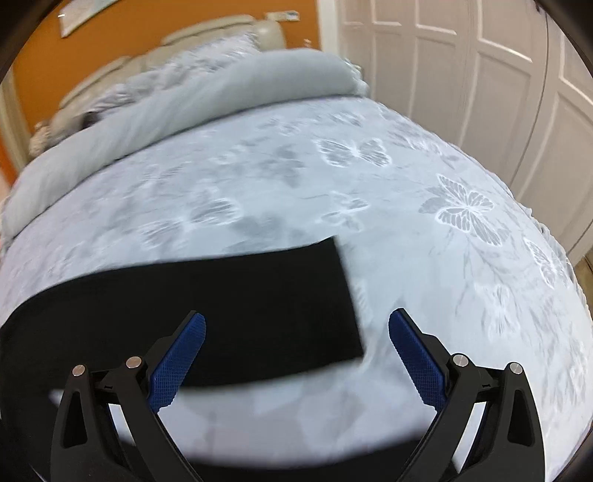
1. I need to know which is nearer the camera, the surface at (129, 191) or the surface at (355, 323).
surface at (355, 323)
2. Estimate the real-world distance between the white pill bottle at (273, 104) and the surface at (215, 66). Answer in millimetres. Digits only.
Not in frame
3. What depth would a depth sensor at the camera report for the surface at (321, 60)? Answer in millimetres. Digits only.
490
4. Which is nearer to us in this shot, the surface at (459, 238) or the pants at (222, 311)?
pants at (222, 311)
